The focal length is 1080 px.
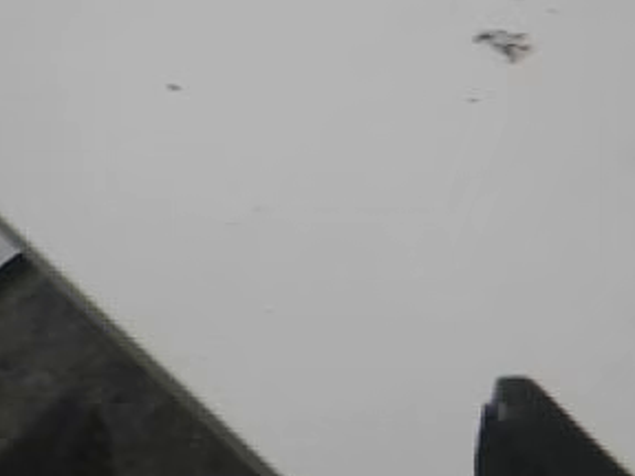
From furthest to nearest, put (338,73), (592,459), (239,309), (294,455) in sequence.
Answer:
(338,73), (239,309), (294,455), (592,459)

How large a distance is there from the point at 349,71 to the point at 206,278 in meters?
0.117

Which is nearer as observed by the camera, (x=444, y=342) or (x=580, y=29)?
(x=444, y=342)

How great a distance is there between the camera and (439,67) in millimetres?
454

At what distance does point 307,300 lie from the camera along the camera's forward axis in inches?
15.22

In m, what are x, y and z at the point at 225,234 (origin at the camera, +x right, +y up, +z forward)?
(-0.034, 0.001, 0.404)

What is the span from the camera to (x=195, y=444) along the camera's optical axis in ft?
3.750

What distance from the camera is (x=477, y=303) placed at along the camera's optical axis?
0.387 m

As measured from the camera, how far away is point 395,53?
458 millimetres

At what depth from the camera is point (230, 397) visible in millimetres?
365

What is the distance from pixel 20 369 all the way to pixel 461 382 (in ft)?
2.987

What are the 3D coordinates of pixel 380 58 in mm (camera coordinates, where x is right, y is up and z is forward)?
(27, 76, 456)

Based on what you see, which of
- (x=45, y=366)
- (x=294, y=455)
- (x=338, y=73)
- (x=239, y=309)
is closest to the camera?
(x=294, y=455)

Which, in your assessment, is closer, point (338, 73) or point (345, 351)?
point (345, 351)

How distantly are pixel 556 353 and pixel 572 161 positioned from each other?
8.7 centimetres

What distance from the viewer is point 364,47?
1.511ft

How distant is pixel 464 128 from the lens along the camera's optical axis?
17.08 inches

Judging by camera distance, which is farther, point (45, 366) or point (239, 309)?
point (45, 366)

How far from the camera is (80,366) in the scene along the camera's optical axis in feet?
3.924

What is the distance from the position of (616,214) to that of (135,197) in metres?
0.182

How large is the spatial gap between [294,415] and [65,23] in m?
0.213

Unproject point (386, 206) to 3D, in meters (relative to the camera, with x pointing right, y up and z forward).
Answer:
(0.026, 0.012, 0.411)

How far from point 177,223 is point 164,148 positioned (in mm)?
38
